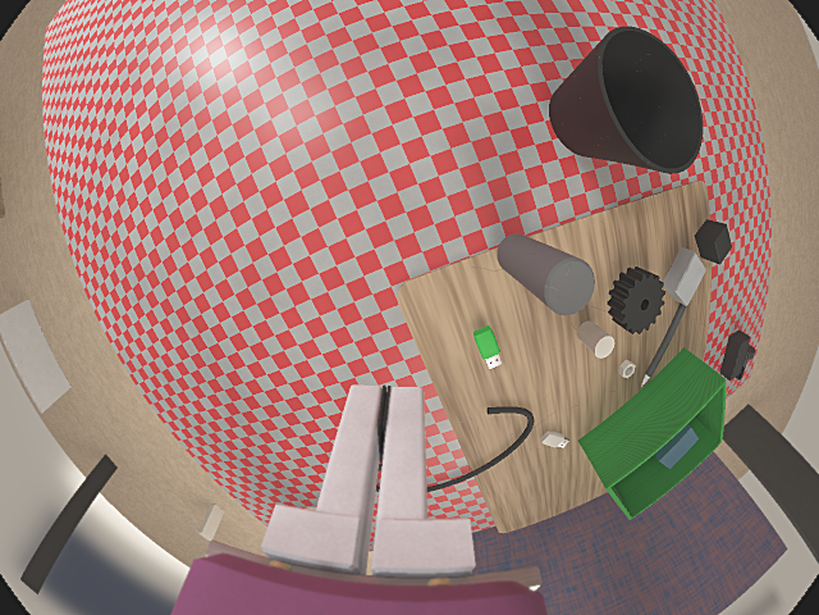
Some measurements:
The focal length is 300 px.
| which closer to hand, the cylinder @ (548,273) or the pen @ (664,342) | The cylinder. |
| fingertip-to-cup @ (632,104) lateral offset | 0.172 m right. |
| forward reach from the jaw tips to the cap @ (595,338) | 0.087 m. |
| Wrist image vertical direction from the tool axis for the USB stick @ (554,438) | Down. |
